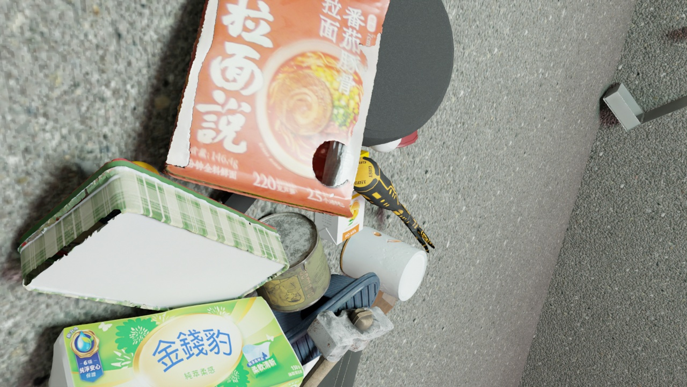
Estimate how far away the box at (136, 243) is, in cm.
42.2
